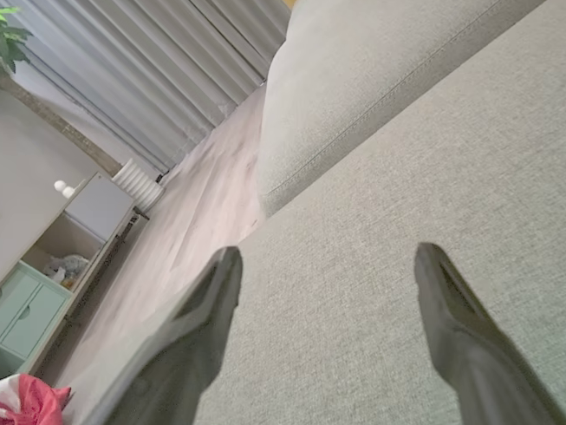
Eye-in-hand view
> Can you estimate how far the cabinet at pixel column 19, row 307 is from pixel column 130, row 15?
8.0 feet.
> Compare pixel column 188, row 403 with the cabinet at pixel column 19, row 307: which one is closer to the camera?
Pixel column 188, row 403.
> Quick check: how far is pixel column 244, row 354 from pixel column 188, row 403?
0.7 feet.
